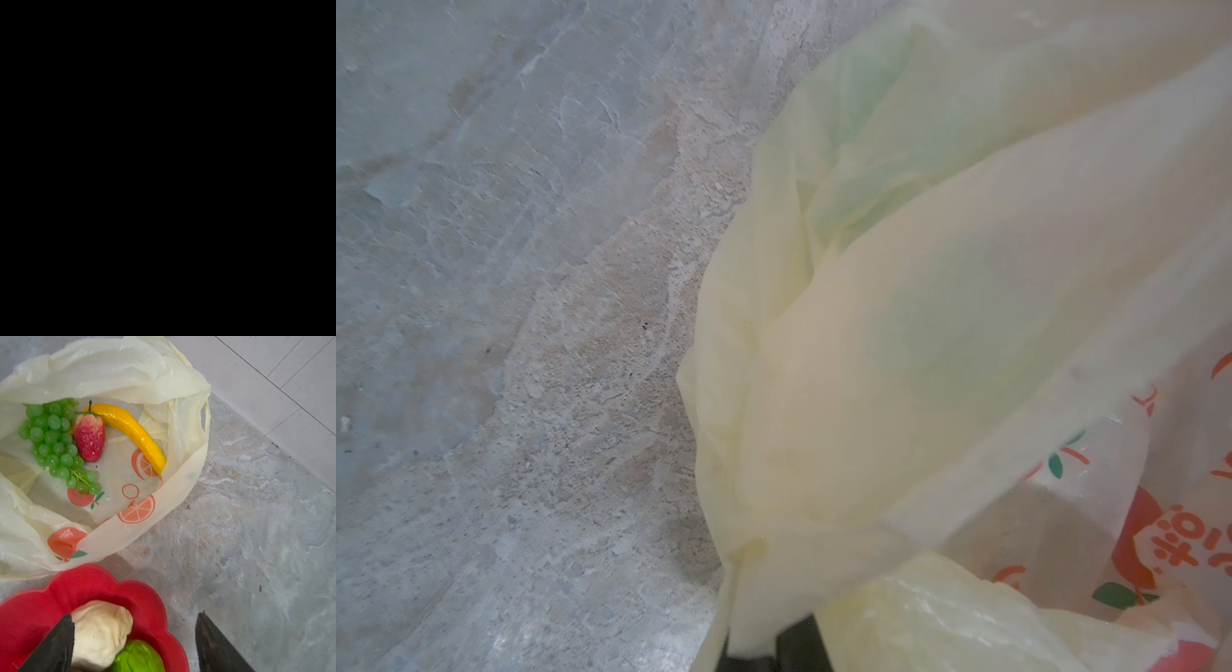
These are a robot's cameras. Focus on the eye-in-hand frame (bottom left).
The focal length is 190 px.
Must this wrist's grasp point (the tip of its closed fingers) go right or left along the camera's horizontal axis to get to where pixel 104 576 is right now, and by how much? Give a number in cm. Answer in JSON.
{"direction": "left", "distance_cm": 6.4}

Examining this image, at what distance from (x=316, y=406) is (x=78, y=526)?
50.6 centimetres

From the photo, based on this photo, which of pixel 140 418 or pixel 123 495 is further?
pixel 140 418

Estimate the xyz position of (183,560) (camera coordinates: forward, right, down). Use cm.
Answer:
(33.4, 2.4, 9.4)

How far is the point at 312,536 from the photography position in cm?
48.3

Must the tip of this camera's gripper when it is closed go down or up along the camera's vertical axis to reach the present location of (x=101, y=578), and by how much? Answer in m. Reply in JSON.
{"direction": "down", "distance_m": 0.034}

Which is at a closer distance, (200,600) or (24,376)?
(24,376)

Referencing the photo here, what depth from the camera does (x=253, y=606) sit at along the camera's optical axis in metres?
0.363

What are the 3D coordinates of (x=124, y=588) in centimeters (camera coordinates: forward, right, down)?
(23.6, -5.8, 10.4)

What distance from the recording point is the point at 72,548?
0.215 metres

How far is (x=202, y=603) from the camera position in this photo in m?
0.324

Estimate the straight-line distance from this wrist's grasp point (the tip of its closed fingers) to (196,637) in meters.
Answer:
0.032

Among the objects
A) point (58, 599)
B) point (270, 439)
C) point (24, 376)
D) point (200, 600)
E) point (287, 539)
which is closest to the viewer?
point (24, 376)

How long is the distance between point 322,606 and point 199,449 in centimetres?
39.8

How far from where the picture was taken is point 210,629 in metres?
0.081

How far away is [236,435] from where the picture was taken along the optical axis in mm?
484

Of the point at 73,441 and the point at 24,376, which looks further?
the point at 73,441

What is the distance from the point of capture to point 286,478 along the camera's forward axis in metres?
0.508

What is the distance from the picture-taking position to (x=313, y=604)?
42.2 centimetres

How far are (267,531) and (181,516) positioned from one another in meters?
0.195

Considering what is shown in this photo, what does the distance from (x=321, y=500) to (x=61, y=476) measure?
58.6 centimetres

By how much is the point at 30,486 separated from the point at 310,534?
0.575 m

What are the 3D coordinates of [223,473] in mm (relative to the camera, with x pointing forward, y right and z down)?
(434, 112, -58)

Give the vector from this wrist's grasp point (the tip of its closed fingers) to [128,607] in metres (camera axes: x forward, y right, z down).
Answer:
(0.159, -0.036, 0.078)

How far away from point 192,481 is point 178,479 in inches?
0.88

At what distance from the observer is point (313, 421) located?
18.65 inches

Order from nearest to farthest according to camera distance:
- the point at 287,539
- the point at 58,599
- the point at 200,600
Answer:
the point at 58,599 < the point at 200,600 < the point at 287,539
